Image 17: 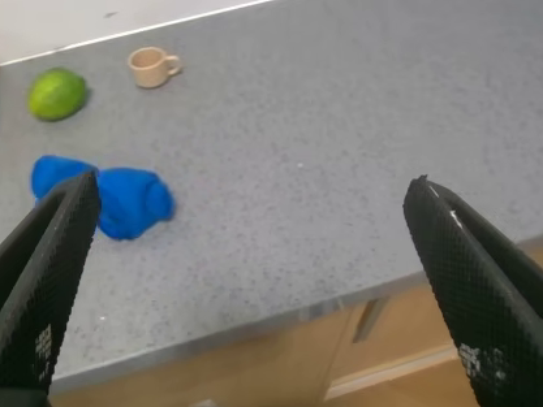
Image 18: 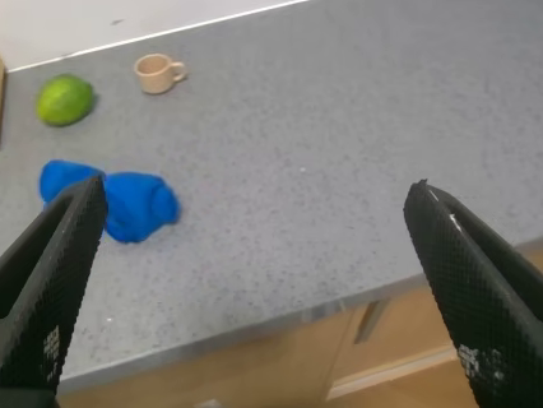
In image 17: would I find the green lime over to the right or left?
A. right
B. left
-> B
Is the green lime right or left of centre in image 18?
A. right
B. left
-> B
